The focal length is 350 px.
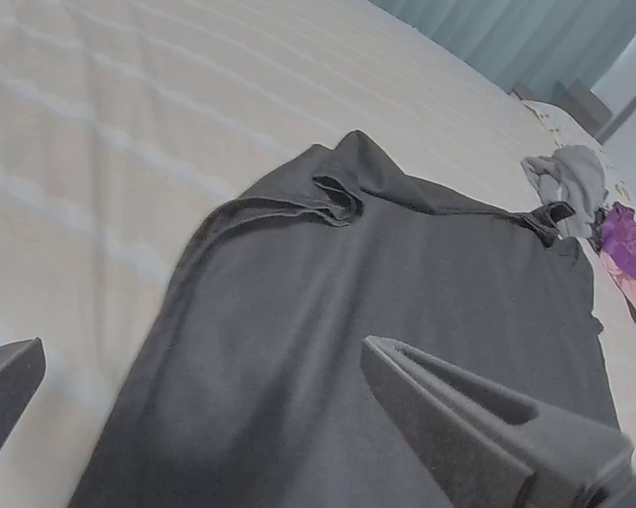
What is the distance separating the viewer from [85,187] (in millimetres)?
172

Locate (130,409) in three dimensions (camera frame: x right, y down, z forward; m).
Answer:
(-0.077, 0.073, 0.136)

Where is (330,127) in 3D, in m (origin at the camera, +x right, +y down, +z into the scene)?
(0.017, -0.131, 0.359)

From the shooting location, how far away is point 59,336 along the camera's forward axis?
13.3 cm

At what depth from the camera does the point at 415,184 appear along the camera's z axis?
359 mm

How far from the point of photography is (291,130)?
318 millimetres

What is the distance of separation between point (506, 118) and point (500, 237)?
0.68 m

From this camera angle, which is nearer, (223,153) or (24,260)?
(24,260)

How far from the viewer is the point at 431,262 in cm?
31.8

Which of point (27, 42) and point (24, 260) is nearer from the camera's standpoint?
point (24, 260)

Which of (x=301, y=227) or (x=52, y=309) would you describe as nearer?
(x=52, y=309)

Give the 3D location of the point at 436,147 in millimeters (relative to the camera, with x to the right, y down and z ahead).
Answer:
(174, -142, 489)

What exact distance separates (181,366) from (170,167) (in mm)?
134

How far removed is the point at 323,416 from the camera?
19.0 centimetres

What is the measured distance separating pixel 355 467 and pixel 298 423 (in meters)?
0.04

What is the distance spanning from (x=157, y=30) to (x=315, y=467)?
1.338 ft

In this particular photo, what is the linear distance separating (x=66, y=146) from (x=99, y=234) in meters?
0.07

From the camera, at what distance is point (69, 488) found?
0.365 feet

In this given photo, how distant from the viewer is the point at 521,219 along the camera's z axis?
19.48 inches

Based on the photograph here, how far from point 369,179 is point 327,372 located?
0.606 ft

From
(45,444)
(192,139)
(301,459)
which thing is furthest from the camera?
(192,139)

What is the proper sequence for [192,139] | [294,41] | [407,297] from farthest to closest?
[294,41]
[407,297]
[192,139]

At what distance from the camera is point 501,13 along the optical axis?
133.7 cm
